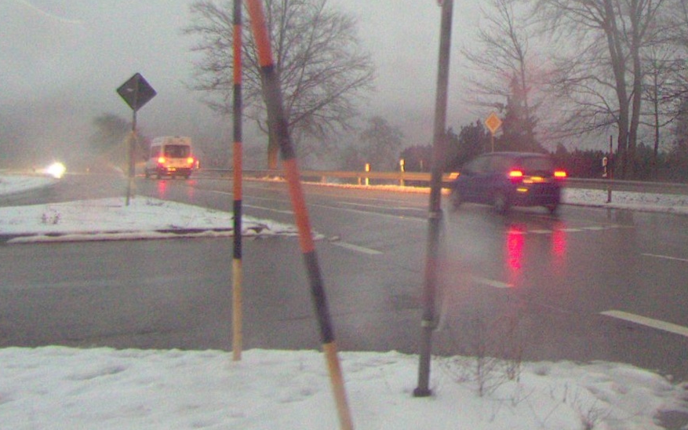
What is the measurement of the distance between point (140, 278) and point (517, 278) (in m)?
4.08

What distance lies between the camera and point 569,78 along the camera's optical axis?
3126 centimetres

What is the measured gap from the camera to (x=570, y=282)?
8.40 m

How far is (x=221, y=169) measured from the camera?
4.66 meters

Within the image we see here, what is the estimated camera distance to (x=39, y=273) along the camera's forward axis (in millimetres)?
8741

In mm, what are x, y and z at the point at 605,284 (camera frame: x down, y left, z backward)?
(745, -2876, -8290)

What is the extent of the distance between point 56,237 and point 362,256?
481cm

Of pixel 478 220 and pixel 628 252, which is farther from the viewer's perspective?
pixel 478 220

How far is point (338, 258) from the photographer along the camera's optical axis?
9992 mm

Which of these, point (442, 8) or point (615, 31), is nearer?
point (442, 8)

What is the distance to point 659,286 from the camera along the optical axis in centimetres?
815

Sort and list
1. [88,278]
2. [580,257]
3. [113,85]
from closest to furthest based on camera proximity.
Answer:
1. [88,278]
2. [580,257]
3. [113,85]

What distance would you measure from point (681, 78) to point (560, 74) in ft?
18.0

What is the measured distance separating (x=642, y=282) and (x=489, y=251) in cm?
260

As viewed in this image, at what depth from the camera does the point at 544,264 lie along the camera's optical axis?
951 cm

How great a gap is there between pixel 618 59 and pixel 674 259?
23.2 meters

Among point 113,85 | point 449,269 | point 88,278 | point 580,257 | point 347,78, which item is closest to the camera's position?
point 88,278

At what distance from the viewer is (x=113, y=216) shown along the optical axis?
1325 centimetres

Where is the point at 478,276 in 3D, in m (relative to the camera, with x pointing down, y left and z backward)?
(0.68, -1.56, -8.82)

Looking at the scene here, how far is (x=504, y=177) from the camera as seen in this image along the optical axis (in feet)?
60.7

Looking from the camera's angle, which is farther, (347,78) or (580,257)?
(347,78)

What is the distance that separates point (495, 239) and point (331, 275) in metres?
4.31

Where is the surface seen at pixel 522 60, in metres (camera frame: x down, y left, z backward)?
(-6.44, -7.73, -32.48)
